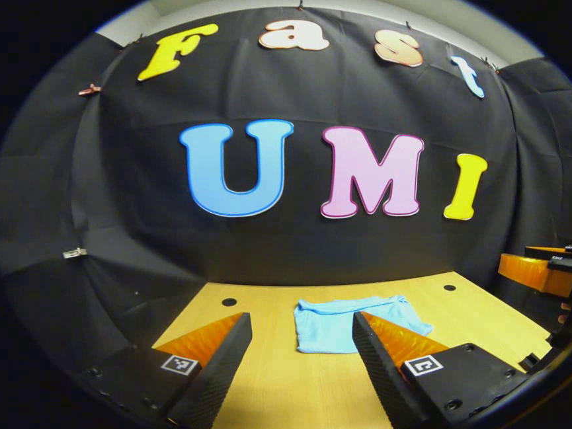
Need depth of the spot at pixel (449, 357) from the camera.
Its depth is about 48 mm.

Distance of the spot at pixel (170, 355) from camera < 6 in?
Yep.

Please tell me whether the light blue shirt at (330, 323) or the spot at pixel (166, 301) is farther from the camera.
The spot at pixel (166, 301) is deeper.

